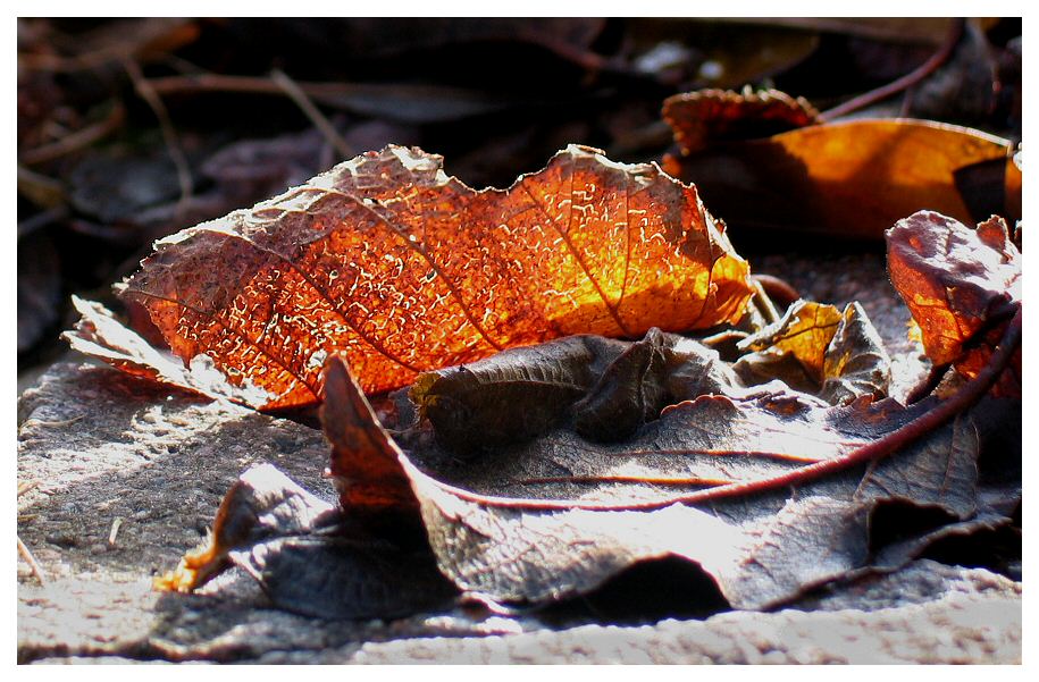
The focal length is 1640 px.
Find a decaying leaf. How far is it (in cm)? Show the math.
Position in the image: (629, 478)
Edge pixels: (166, 580), (983, 430)
Span in the image = sqrt((983 - 166)^2 + (580 - 430)^2) = 831 px
True span: about 9.6 cm
Depth = focal length * true span / span in the image = 1640 * 9.6 / 831 = 18.9 cm
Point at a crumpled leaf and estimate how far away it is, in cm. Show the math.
Position in the image: (645, 487)
Edge pixels: (225, 515), (974, 487)
Span in the image = sqrt((974 - 225)^2 + (515 - 487)^2) = 750 px
True span: about 8.4 cm
Depth = focal length * true span / span in the image = 1640 * 8.4 / 750 = 18.4 cm
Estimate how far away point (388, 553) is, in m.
0.18
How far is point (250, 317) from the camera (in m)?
0.21
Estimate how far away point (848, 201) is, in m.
0.28
